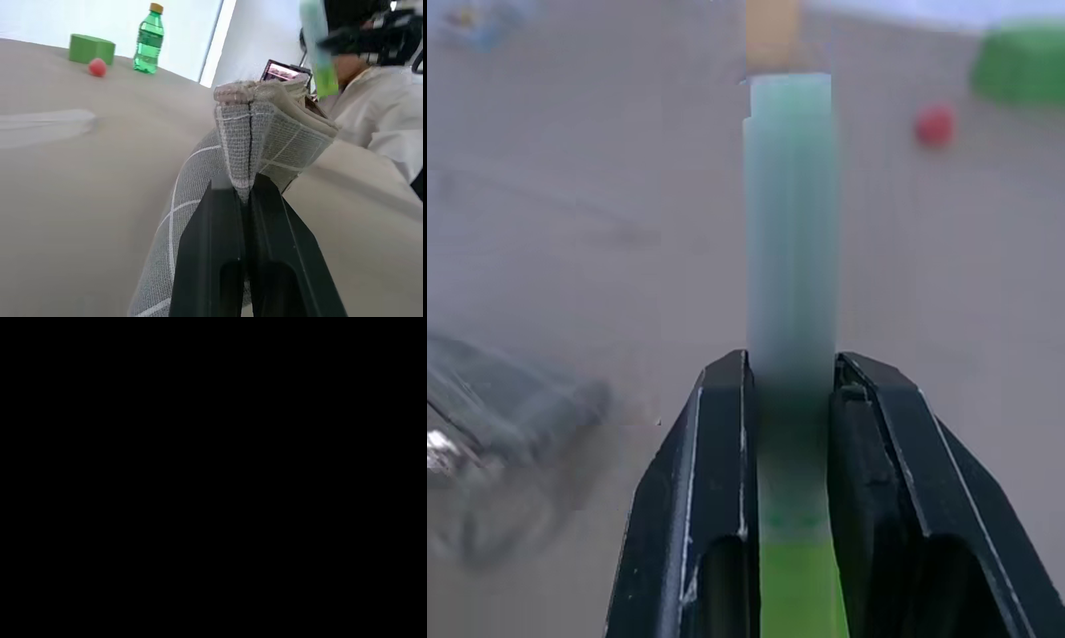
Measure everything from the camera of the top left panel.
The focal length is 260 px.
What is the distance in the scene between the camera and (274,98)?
2.82 inches

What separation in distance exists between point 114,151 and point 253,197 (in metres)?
0.207

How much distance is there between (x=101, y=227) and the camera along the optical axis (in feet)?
0.509

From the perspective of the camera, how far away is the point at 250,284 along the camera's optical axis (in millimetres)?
65

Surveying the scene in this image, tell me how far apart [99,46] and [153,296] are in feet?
2.119

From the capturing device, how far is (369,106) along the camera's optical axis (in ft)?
2.512

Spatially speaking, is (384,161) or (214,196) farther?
(384,161)

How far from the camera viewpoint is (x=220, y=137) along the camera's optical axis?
0.072 m

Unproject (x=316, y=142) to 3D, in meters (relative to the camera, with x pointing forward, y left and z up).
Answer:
(0.110, -0.044, 0.007)

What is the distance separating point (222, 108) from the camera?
0.226ft

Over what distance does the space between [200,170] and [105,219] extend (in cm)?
7.9

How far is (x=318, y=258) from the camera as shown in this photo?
0.197 feet

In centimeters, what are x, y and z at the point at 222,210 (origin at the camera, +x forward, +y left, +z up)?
(6.6, -0.3, -1.3)

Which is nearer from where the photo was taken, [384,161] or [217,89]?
[217,89]

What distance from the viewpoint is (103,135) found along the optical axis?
0.898ft

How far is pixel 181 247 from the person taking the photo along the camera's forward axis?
0.063 meters

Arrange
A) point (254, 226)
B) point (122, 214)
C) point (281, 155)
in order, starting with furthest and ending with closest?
point (122, 214), point (281, 155), point (254, 226)

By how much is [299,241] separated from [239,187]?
21 millimetres

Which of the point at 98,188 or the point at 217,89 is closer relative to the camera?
the point at 217,89

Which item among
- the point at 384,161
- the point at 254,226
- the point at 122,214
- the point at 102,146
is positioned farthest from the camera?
the point at 384,161

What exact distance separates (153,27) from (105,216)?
1.970 ft

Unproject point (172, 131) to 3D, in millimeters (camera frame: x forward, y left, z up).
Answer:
(338, 52, 36)

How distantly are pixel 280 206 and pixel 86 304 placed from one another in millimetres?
97
